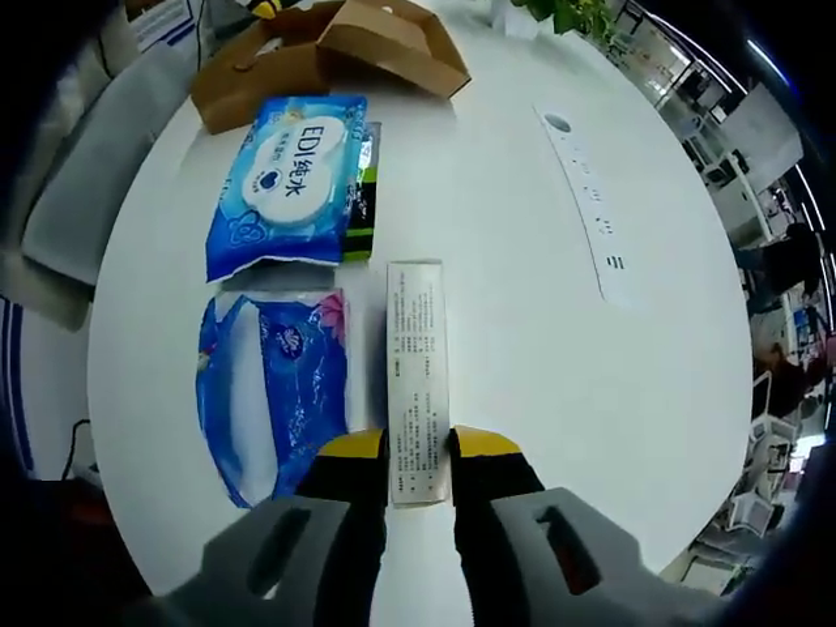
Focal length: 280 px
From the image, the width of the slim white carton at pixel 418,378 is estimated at 2.7 cm.
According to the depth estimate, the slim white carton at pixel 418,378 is 11.9 cm from the camera.
